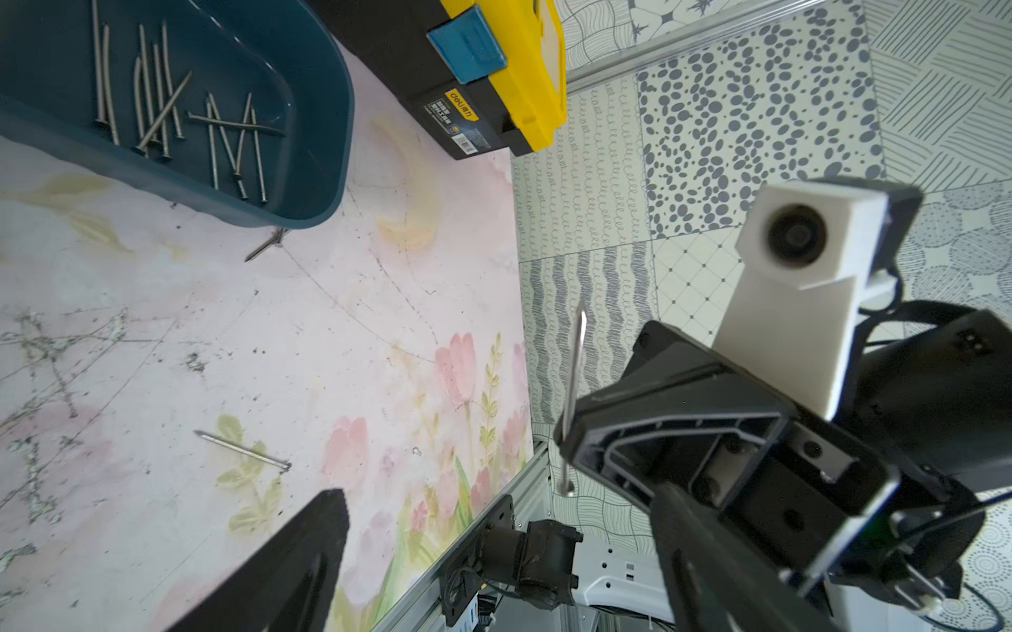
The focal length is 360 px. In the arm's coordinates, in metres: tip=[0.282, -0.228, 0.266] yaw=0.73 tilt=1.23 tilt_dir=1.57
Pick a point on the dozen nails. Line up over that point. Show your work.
Dozen nails: pixel (163, 110)
Going straight down, the gripper lands at: (126, 466)
Gap right in the image ≈ -0.037 m (as if seen from straight overhead; perspective puts the point's pixel right of the landing spot)
Gap up in the image ≈ 0.203 m
Image right, in the arm's axes = (cos(yaw), sin(yaw)) = (cos(0.73), sin(0.73)) = (0.745, 0.667)
Image up, in the arm's axes = (-sin(yaw), cos(yaw)) = (-0.667, 0.745)
Move = gap right * image right + gap up * image up = -0.037 * (0.745, 0.667) + 0.203 * (-0.667, 0.745) = (-0.163, 0.127) m
Goal = tip + move = (0.282, -0.228) + (-0.163, 0.127) = (0.119, -0.101) m
Distance to move = sqrt((-0.163)^2 + 0.127^2) = 0.207 m
Lined up before moving (within 0.02 m)? 0.207 >= 0.02, so no
